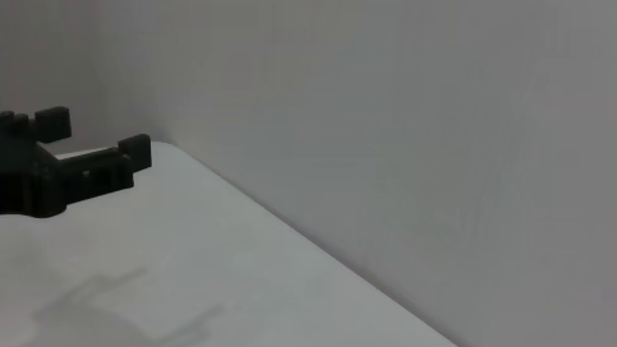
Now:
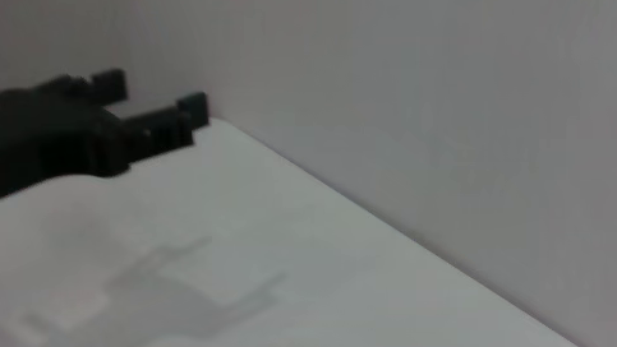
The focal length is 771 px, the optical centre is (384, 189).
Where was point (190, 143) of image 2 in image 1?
[130, 185]
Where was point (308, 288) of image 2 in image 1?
[243, 324]
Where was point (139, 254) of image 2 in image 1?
[74, 284]
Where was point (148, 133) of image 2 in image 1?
[87, 174]
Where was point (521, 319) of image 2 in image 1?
out of view
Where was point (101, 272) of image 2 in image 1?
[33, 301]
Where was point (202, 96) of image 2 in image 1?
[146, 138]
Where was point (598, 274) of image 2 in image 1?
[522, 320]
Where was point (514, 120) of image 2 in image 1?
[448, 169]
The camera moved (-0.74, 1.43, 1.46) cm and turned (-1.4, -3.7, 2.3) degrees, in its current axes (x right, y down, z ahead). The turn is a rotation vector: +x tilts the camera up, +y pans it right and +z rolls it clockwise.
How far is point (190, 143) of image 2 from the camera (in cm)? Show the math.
In image 1: (130, 185)
Lens distortion: small
Without the rotation = (130, 185) rotated by (1.4, 3.7, -2.3) degrees = (184, 175)
Disparity in y = 175 − 143 = 32 px
Pixels from centre = 175 − 189 = -14 px
Depth = (focal length × move down − pixels from centre × move ahead) ÷ disparity = (771 × 1.43 − (-14) × 1.46) ÷ 32 = (1102.53 − (-20.44)) ÷ 32 = 1122.97 ÷ 32 = 35.1 cm
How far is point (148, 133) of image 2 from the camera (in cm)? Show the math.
In image 1: (87, 174)
Lens distortion: small
Without the rotation = (87, 174) rotated by (1.4, 3.7, -2.3) degrees = (142, 166)
Disparity in y = 166 − 133 = 33 px
Pixels from centre = 166 − 189 = -23 px
Depth = (focal length × move down − pixels from centre × move ahead) ÷ disparity = (771 × 1.43 − (-23) × 1.46) ÷ 33 = (1102.53 − (-33.58)) ÷ 33 = 1136.11 ÷ 33 = 34.4 cm
